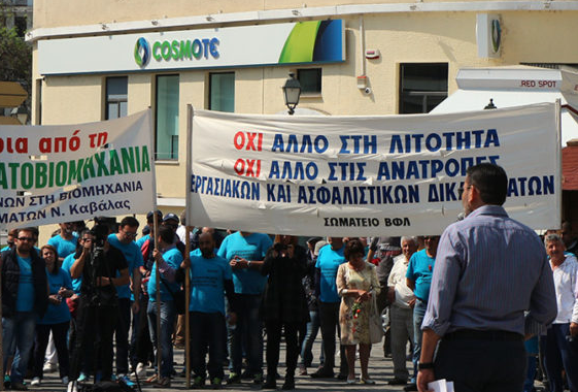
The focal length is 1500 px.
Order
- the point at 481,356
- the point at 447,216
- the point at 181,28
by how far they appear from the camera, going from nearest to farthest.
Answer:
the point at 481,356 → the point at 447,216 → the point at 181,28

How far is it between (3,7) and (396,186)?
4636cm

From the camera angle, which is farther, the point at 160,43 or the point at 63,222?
the point at 160,43

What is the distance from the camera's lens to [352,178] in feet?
53.4

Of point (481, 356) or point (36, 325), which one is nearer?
point (481, 356)

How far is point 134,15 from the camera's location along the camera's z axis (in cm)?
3509

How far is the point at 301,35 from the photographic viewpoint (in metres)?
31.2

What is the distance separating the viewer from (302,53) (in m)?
31.2

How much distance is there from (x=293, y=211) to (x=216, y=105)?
17.4 metres

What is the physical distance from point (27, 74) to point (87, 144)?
45.4m

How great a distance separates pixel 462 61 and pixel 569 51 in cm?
209

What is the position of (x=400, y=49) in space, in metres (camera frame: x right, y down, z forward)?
(2.23, -2.94, 29.98)

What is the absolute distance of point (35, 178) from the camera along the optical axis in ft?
55.9

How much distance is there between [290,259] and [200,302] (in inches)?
45.5

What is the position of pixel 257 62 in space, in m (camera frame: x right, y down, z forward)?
(-0.68, -2.86, 32.18)

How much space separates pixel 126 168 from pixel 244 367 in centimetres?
336

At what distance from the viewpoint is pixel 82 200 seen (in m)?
17.1

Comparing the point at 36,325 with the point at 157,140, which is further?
the point at 157,140

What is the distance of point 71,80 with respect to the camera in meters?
37.0

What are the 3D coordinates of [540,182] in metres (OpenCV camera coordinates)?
(2.58, -0.14, 15.37)

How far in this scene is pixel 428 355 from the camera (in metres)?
7.56

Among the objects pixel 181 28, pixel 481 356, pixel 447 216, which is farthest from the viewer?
pixel 181 28

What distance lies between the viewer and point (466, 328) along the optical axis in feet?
24.7
